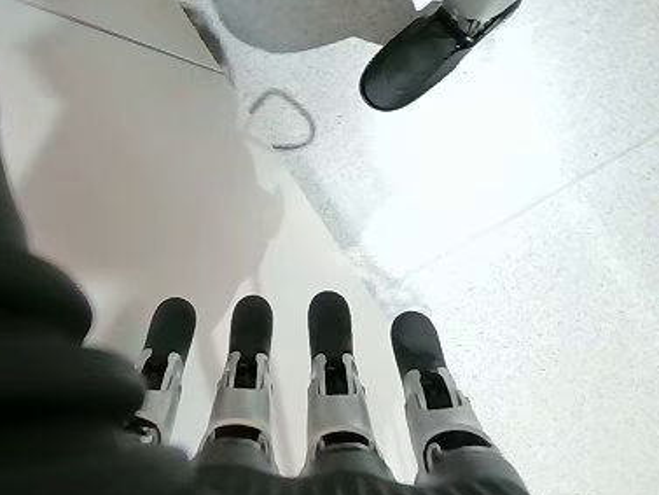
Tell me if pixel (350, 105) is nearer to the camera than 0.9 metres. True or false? true
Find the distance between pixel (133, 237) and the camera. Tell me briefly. Around 0.18 metres.
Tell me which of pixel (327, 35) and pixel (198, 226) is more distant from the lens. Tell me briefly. Pixel (327, 35) is farther.
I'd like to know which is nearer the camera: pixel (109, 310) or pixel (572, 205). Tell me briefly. It looks like pixel (109, 310) is nearer.
